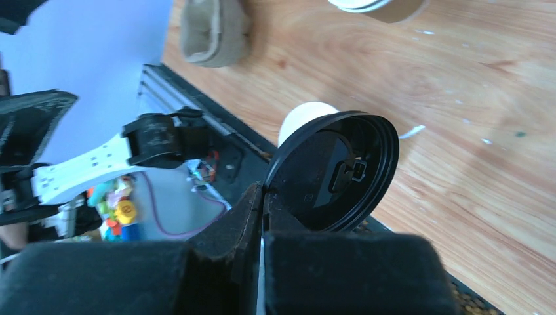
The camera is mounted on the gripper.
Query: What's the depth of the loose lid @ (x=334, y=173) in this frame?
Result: About 6.7 inches.
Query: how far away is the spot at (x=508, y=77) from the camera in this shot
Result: About 10.1 inches.
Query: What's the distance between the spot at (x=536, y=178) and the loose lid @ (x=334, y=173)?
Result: About 8.4 inches.
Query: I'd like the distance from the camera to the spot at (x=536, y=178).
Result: About 9.8 inches.
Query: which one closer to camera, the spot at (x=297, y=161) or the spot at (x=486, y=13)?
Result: The spot at (x=297, y=161).
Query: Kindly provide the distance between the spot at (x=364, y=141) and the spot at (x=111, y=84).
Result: About 27.0 inches.
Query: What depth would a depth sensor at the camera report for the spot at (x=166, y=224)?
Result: About 27.2 inches.
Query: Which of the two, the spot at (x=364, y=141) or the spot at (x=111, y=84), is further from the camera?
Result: The spot at (x=111, y=84).
